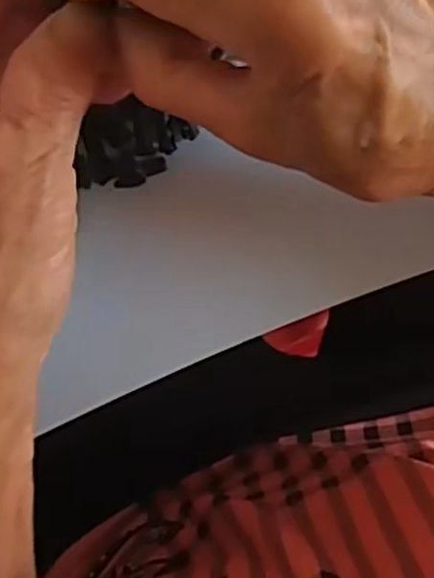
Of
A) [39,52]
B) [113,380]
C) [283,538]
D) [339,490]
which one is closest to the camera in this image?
[39,52]

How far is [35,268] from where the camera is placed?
18.7 cm

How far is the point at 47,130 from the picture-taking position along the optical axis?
18.4 centimetres

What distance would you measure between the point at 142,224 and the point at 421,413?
21.8 cm

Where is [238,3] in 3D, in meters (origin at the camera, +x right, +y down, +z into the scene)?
(0.004, -0.062, 0.151)

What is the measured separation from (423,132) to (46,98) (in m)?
0.095

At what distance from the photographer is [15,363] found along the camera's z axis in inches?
7.68

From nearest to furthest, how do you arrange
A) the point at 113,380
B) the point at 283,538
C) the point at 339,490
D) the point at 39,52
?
the point at 39,52 < the point at 113,380 < the point at 283,538 < the point at 339,490

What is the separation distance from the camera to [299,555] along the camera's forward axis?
309mm

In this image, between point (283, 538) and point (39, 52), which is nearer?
point (39, 52)

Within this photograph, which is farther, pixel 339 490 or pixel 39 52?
pixel 339 490

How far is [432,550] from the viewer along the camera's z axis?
307 mm

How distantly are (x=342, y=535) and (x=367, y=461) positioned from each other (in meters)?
0.048

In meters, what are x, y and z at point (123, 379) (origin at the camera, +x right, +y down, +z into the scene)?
(-0.034, 0.032, 0.287)

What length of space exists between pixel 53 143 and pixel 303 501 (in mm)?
251

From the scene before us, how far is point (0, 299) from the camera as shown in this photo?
0.606 ft

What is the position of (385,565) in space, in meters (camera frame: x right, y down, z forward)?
(0.071, 0.112, 0.311)

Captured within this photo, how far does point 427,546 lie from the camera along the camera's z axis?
31.0 centimetres

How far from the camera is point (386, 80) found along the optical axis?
160mm

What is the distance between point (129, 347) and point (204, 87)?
0.125 metres

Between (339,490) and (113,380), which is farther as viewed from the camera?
(339,490)

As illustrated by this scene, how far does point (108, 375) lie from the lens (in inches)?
11.22
